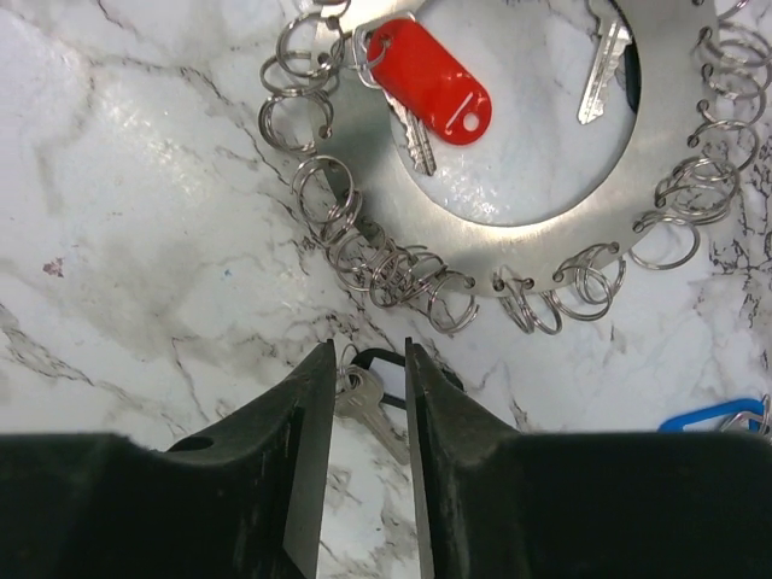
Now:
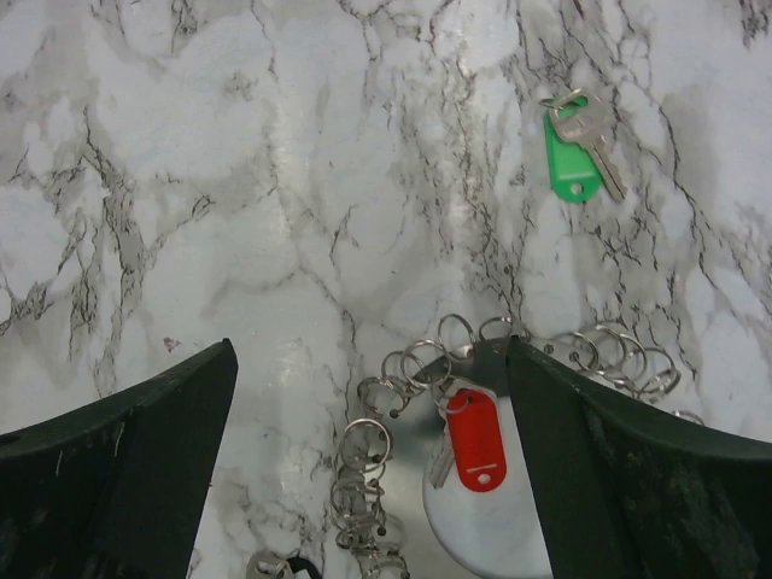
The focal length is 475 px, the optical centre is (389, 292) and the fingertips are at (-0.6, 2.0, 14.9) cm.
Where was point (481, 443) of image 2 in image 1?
[436, 78]
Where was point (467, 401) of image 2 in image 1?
[384, 42]
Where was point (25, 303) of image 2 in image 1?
out of view
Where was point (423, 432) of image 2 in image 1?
[371, 127]
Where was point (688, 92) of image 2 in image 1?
out of view
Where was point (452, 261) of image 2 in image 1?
out of view
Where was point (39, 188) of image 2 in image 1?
out of view
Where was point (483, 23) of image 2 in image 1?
out of view
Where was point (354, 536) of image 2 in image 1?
[391, 290]
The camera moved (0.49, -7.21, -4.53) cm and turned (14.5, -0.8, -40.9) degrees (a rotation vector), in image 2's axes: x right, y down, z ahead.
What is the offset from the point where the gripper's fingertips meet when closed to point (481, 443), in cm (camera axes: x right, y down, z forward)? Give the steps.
In image 1: (436, 78)
Lens distortion: small
With the camera's turn undone = (436, 78) rotated by (-14.5, 0.8, 40.9) degrees = (521, 279)
Shift in y = 279 − 443 = -164 px
Pixels from centre = 279 − 292 = -13 px
Depth = (focal length × move down − pixels from centre × move ahead) / shift = (475 × (-7.21) − (-13) × (-4.53)) / (-164) = (-3424.75 − 58.89) / (-164) = -3483.64 / (-164) = 21.2 cm
Right of the camera = (x − centre x) × depth / focal length = (481 − 389) × 21.2 / 475 = 4.1 cm
Down from the camera = (y − centre y) × depth / focal length = (443 − 292) × 21.2 / 475 = 6.7 cm
From the fingertips = (right, down, depth) − fingertips = (4.1, 6.7, 21.2) − (-0.6, 2.0, 14.9) = (4.7, 4.7, 6.3) cm
If I closed now, would that point be between the fingertips? no
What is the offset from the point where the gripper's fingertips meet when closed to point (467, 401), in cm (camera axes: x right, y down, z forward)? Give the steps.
In image 1: (384, 42)
Lens distortion: small
With the camera's turn undone = (384, 42) rotated by (-14.5, 0.8, 40.9) degrees = (503, 224)
Shift in y = 224 − 401 = -177 px
Pixels from centre = 224 − 292 = -68 px
Depth = (focal length × move down − pixels from centre × move ahead) / shift = (475 × (-7.21) − (-68) × (-4.53)) / (-177) = (-3424.75 − 308.04) / (-177) = -3732.79 / (-177) = 21.1 cm
Right of the camera = (x − centre x) × depth / focal length = (467 − 389) × 21.1 / 475 = 3.5 cm
Down from the camera = (y − centre y) × depth / focal length = (401 − 292) × 21.1 / 475 = 4.8 cm
From the fingertips = (right, down, depth) − fingertips = (3.5, 4.8, 21.1) − (-0.6, 2.0, 14.9) = (4.1, 2.8, 6.2) cm
If I closed now, would that point be between the fingertips? no
